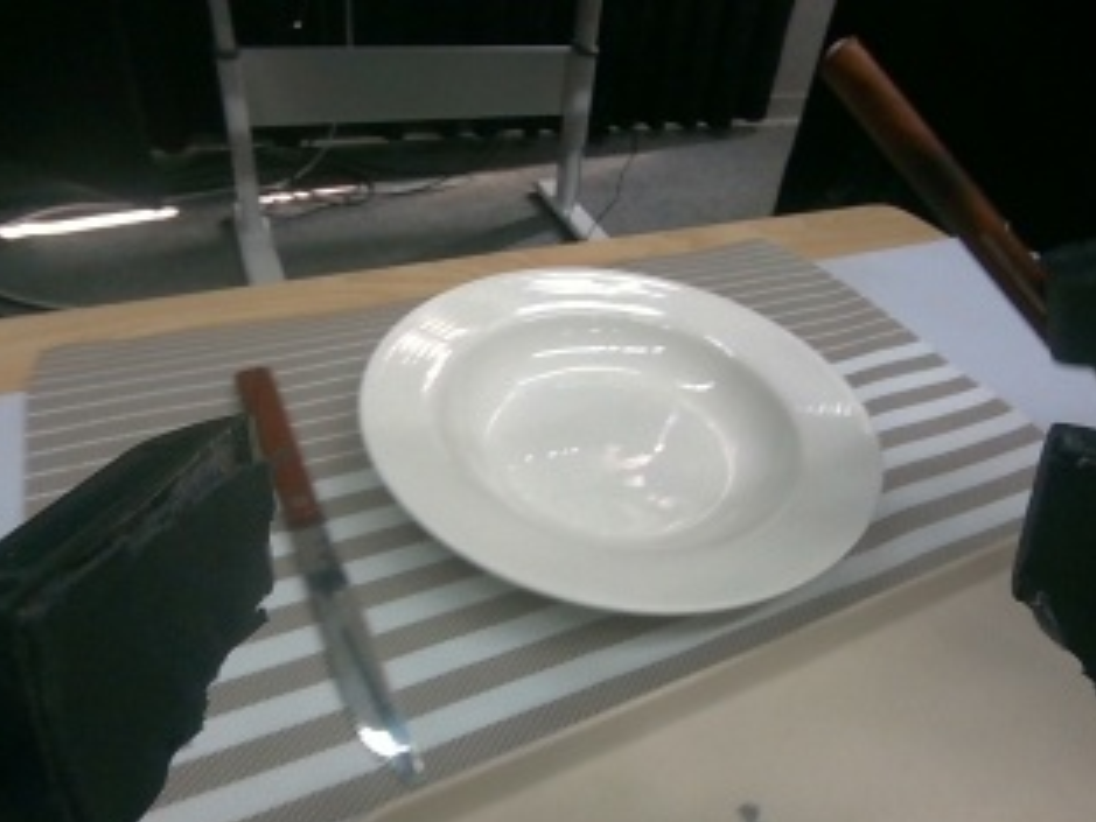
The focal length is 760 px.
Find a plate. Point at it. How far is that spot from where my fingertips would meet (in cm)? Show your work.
Where the fingertips would meet: pixel (635, 471), depth ~ 11.4 cm
Plate: pixel (625, 445), depth ~ 33.7 cm
Ahead = object depth - fingertip depth = 33.7 - 11.4 = 22.3 cm
Right of the fingertips ~ 1.4 cm
Down from the fingertips ~ 0.3 cm
Total distance = sqrt(ahead**2 + right**2 + down**2) = sqrt(22.3**2 + 1.4**2 + 0.3**2) = 22.3 cm
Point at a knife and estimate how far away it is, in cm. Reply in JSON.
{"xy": [351, 659], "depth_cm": 24.6}
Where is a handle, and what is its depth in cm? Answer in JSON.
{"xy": [253, 379], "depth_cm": 33.7}
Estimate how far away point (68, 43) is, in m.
1.347
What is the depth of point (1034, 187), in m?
0.990
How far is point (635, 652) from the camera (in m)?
0.265
